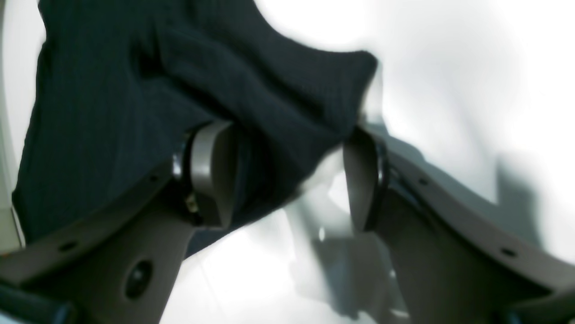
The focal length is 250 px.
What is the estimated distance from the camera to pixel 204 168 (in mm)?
81
